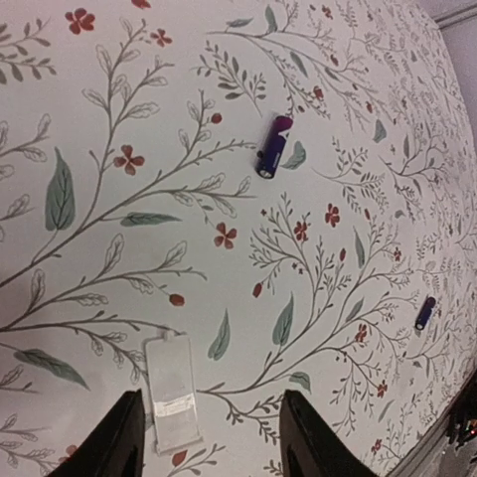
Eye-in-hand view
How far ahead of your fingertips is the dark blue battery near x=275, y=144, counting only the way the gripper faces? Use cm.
About 13.2 cm.
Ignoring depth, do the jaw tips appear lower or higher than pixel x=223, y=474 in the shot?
Higher.
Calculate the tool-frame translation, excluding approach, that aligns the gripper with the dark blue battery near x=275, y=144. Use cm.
3.6 cm right / 5.4 cm up.
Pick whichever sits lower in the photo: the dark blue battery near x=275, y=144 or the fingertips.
The fingertips.
